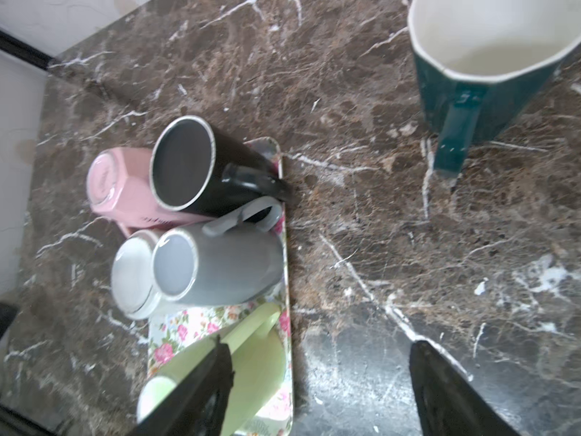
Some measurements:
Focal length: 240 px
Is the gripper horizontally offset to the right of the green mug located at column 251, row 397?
Yes.
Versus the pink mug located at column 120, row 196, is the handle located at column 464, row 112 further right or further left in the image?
Right.
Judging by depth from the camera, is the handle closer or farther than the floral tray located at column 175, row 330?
Closer.
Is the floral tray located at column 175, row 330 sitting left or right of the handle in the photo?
Left.
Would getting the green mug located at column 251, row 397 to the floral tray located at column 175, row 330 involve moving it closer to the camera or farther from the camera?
Farther.
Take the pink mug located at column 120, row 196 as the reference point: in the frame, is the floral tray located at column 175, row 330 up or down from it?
Down.
